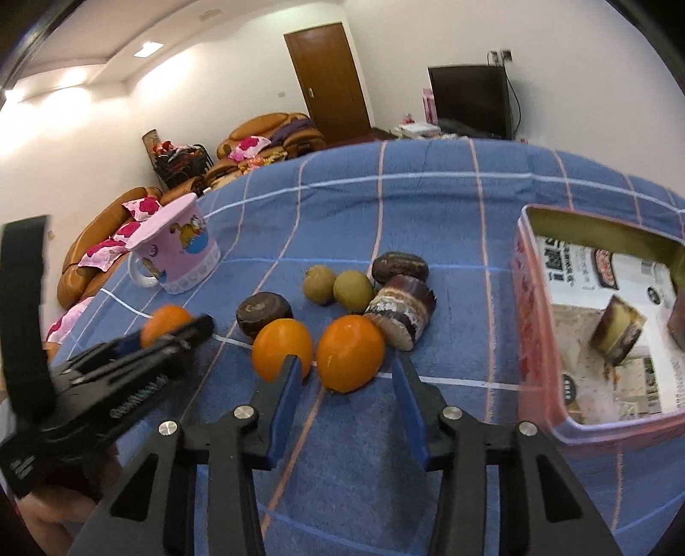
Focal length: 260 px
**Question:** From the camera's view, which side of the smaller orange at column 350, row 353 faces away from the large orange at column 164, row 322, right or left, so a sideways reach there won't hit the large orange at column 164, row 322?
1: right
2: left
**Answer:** 1

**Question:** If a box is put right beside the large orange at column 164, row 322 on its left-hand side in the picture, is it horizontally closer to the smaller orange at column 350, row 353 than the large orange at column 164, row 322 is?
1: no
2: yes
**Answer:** 1

